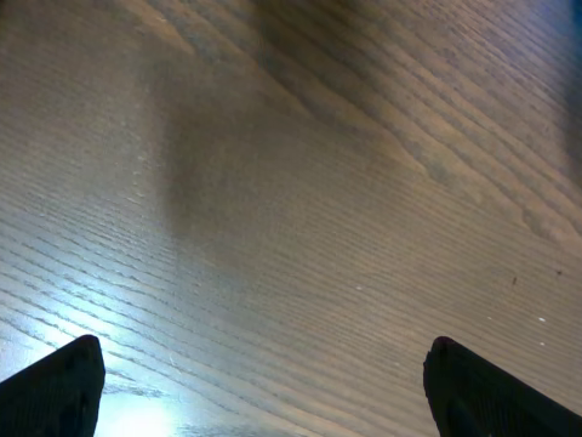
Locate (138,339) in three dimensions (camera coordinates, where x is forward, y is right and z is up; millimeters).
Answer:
(217, -87, -69)

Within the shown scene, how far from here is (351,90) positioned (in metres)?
0.245

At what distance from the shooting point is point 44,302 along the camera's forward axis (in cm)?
20.2

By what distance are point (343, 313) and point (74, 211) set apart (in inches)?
6.68

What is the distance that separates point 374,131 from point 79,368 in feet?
0.699

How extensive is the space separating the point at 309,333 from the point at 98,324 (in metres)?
0.124

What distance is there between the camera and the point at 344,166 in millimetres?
246

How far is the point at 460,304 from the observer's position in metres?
0.274

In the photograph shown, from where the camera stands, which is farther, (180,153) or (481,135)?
(481,135)

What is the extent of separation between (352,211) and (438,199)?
0.061 metres

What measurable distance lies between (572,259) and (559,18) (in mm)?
169

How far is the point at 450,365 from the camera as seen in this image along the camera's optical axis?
8.7cm

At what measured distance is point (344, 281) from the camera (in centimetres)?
25.0

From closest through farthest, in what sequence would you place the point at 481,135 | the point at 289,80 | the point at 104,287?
the point at 104,287, the point at 289,80, the point at 481,135

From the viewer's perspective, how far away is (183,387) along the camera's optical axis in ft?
0.741

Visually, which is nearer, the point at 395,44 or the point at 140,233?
the point at 140,233

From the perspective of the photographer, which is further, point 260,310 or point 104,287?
point 260,310

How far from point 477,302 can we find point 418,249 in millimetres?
60

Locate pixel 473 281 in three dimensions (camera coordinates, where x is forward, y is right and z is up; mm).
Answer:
(276, 123, -43)

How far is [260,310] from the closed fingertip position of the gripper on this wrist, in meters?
0.143

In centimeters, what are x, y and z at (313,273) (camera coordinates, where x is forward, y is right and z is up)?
(24.4, 1.3, -3.4)

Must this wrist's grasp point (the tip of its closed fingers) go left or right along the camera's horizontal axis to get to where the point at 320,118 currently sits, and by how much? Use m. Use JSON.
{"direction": "right", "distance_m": 0.026}

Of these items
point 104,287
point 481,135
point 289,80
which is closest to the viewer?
point 104,287

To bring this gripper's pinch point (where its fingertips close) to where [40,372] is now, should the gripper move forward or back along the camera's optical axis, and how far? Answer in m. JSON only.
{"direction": "back", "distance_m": 0.025}

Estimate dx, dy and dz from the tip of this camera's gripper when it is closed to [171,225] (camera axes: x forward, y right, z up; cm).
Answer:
(12.4, -6.0, 3.0)

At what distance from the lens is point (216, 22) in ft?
0.724

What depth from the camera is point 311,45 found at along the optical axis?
0.237 metres
